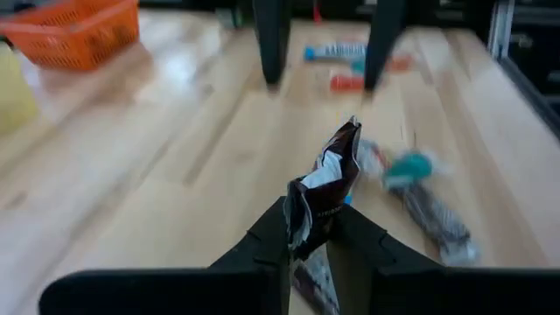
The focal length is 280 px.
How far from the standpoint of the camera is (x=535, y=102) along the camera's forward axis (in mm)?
321

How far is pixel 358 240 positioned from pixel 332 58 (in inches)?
14.57

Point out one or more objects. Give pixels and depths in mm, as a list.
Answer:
- brown candy [323,197]: 81 mm

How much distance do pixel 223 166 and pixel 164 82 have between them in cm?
18.1

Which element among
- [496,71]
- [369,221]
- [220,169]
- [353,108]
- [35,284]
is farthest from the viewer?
[496,71]

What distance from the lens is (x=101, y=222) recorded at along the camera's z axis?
0.20m

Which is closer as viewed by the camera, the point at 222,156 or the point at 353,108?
the point at 222,156

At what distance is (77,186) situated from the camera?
229 mm

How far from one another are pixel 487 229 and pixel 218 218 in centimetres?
19.3

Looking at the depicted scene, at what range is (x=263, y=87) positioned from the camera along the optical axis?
347mm

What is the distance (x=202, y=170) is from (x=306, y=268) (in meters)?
0.12

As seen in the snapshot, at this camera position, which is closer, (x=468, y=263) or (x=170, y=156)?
(x=468, y=263)

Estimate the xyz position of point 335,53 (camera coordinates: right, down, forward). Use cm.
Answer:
(7.4, -14.9, 39.5)

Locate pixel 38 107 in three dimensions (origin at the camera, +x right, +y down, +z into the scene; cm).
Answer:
(-26.6, -5.8, 30.5)

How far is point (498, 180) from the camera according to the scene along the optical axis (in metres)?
0.23

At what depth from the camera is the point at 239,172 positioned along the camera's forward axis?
0.24 meters

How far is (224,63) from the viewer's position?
0.40 m

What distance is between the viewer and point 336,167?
8.7cm
